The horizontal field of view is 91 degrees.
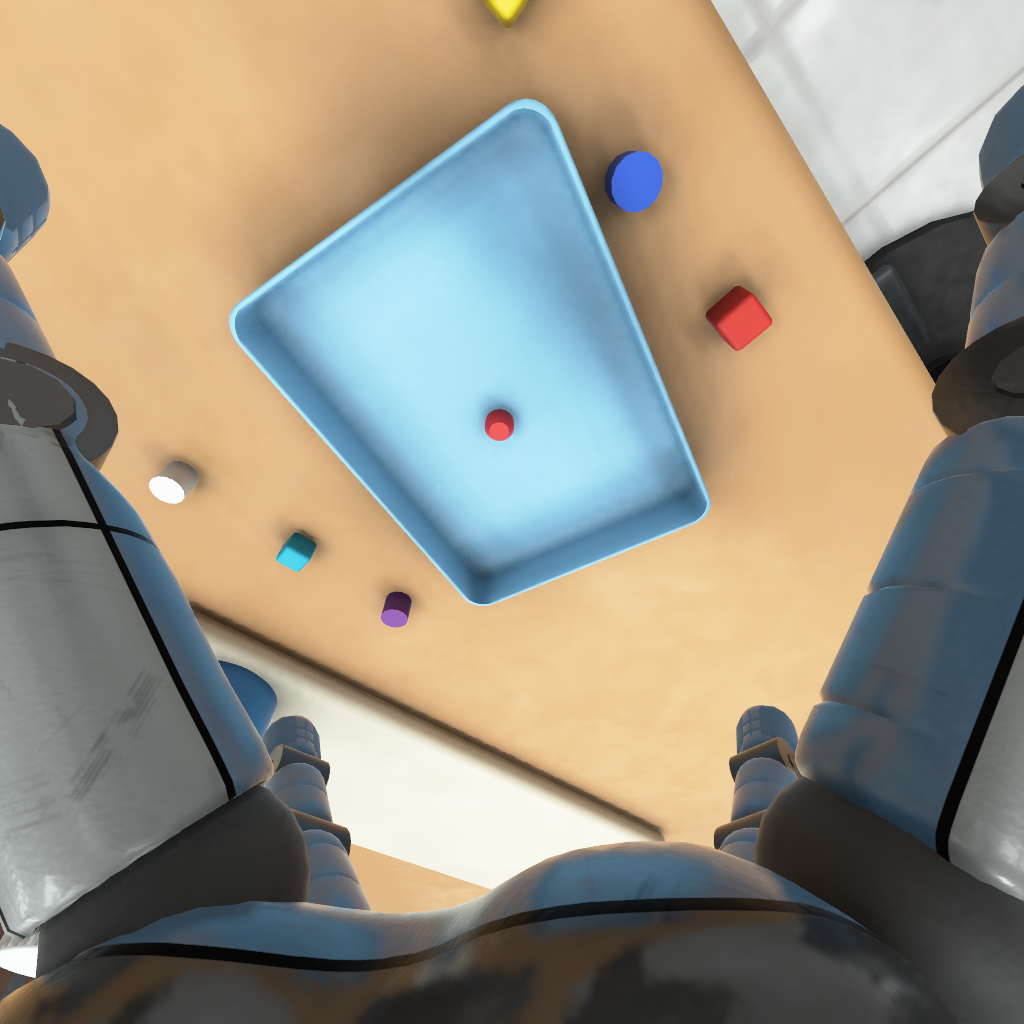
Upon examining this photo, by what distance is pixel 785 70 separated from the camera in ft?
2.352

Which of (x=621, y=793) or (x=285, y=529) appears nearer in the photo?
(x=285, y=529)

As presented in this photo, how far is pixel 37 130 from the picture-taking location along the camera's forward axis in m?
0.154

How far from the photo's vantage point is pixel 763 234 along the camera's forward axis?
0.559 ft

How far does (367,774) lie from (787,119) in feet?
3.321

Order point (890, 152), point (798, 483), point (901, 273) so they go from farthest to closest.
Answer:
point (901, 273)
point (890, 152)
point (798, 483)

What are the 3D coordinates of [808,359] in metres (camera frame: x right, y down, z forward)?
(0.116, -0.060, 0.196)

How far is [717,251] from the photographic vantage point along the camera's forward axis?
0.173 metres

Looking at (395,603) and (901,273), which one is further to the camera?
(901,273)

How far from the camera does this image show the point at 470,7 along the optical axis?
0.452ft

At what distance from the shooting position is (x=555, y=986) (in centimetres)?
2.4

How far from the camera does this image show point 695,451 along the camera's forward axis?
0.221m

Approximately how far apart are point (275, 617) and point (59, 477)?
26.2cm

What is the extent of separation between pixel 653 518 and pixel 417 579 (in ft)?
0.413

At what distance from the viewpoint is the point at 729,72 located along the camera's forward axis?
0.481 ft

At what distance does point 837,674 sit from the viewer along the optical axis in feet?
0.155

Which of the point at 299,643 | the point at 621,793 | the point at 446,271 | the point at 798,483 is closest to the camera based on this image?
the point at 446,271

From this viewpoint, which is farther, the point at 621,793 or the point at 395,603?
the point at 621,793

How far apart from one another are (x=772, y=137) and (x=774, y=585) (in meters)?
0.203

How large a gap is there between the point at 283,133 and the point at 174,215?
0.048 metres

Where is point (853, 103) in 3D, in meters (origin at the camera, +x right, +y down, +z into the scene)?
(0.505, -0.604, 0.739)

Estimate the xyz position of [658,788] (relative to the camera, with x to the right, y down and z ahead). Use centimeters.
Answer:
(11.9, 22.5, 40.6)

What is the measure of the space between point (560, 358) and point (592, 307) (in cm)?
2.2
